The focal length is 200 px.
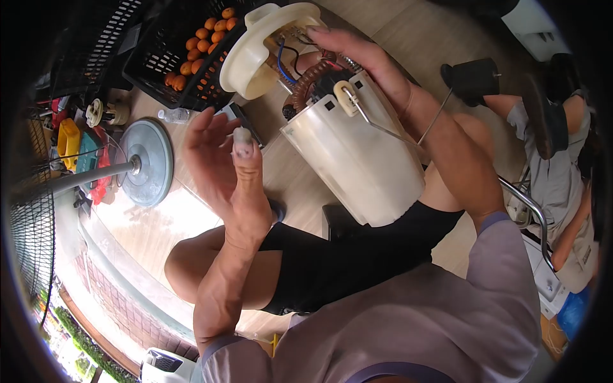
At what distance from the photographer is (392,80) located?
14.2 centimetres

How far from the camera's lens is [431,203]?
0.319m

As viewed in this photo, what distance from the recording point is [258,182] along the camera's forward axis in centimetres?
16.0

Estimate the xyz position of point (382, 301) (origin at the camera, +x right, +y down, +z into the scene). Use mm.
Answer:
(148, 207, 326)

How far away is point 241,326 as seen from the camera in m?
0.922

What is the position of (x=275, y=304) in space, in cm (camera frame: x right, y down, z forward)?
(-7.3, 24.3, 38.7)

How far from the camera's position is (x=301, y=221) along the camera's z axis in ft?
2.481

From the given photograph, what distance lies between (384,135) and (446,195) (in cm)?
24.7

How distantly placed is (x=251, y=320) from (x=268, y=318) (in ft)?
0.370

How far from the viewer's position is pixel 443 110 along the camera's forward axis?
0.168 meters

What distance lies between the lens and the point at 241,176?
15.1cm

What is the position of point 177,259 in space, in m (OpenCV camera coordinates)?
(-0.241, 0.117, 0.292)

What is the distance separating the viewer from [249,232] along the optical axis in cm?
19.0

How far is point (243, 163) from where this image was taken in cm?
14.5
